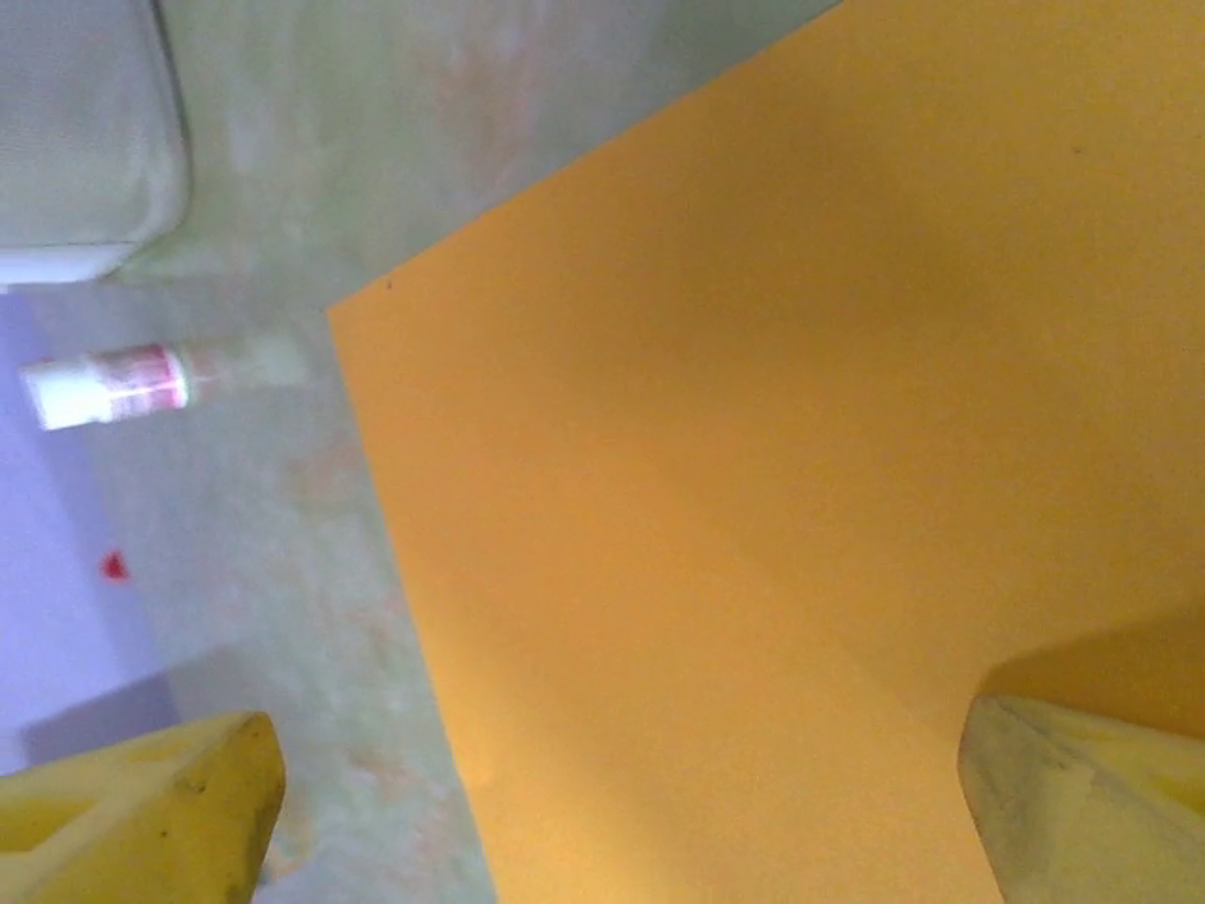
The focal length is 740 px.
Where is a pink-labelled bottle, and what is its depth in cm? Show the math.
Position in the image: (102, 387)
Endpoints: (160, 345), (171, 410)
Span in the image = √((171 − 160)² + (410 − 345)²) = 66 px
Physical span ≈ 2.8 cm
Distance from the camera = focal length × physical span / span in the image = 740 × 2.8 / 66 = 31.4 cm
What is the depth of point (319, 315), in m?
0.200
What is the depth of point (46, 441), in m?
0.624
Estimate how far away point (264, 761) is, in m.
0.091
